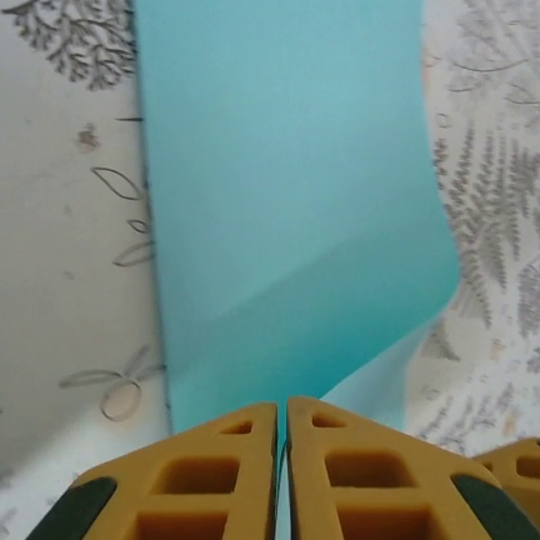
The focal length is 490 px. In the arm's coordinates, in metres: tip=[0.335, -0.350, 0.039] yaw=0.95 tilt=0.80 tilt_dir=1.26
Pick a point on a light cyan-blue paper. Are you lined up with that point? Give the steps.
Light cyan-blue paper: pixel (306, 255)
Where the gripper would land if it went straight down: (199, 376)
Offset right in the image ≈ 0.035 m
Offset up in the image ≈ 0.021 m
Image right, in the arm's axes = (cos(yaw), sin(yaw)) = (cos(0.95), sin(0.95)) = (0.582, 0.813)
Image up, in the arm's axes = (-sin(yaw), cos(yaw)) = (-0.813, 0.582)
Move = offset right × image right + offset up × image up = 0.035 × (0.582, 0.813) + 0.021 × (-0.813, 0.582) = (0.003, 0.041) m
New position = tip + move = (0.335, -0.350) + (0.003, 0.041) = (0.338, -0.309) m
Length of the move = √(0.003² + 0.041²) = 0.041 m
Lined up (within 0.02 m)? 0.041 ≥ 0.02, so no
